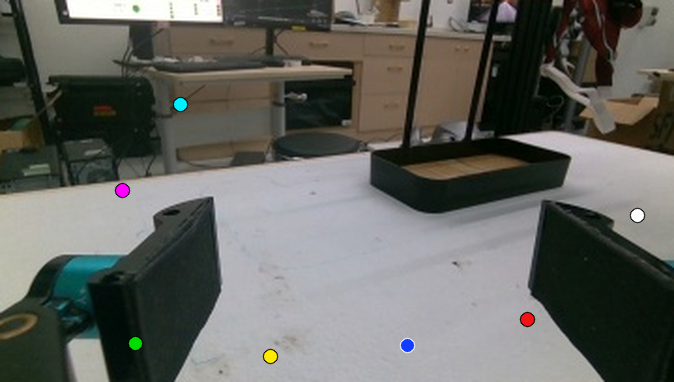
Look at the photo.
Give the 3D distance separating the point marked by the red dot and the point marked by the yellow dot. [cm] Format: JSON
{"answer_cm": 13.5}
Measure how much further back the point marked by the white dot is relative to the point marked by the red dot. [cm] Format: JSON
{"answer_cm": 14.1}
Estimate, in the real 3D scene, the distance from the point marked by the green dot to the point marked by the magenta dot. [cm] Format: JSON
{"answer_cm": 34.0}
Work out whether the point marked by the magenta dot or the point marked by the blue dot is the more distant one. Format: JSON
{"answer": "point marked by the magenta dot"}
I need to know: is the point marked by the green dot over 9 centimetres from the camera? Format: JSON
{"answer": false}
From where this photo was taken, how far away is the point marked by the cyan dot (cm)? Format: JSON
{"answer_cm": 239.5}
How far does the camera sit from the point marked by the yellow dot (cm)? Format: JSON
{"answer_cm": 18.1}
